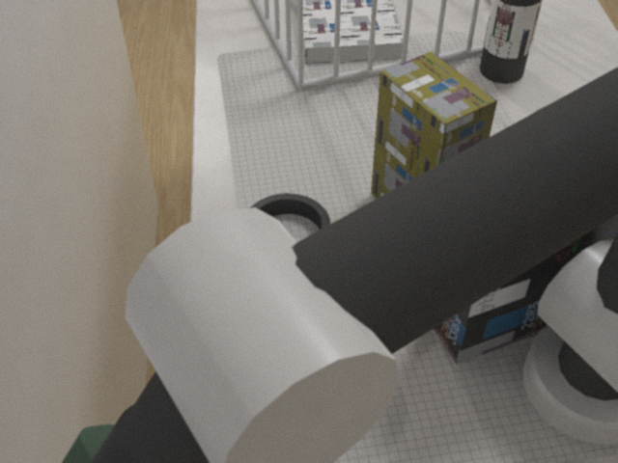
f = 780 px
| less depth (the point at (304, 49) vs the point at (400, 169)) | The point at (400, 169). |
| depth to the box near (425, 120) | 737 millimetres. |
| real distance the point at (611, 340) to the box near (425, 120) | 264 millimetres. |
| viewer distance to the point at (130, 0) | 2653 millimetres. |
